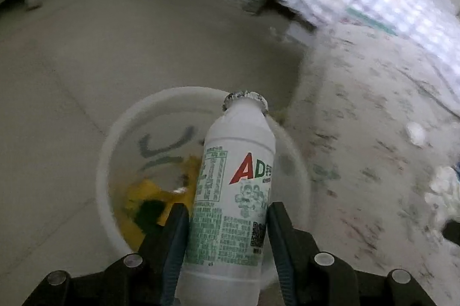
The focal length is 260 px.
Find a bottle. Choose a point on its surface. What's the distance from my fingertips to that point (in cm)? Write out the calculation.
Where the fingertips would meet: at (229, 211), depth ≈ 13.1 cm
Bottle: at (219, 286), depth ≈ 9.7 cm
Ahead = object depth − fingertip depth = 9.7 − 13.1 = -3.4 cm
Right of the fingertips ≈ -0.4 cm
Down from the fingertips ≈ 2.4 cm
Straight-line distance = √(ahead² + right² + down²) = √((-3.4)² + (-0.4)² + 2.4²) = 4.2 cm
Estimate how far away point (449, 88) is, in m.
0.366
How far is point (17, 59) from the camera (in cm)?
48.9
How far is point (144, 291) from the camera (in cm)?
6.6
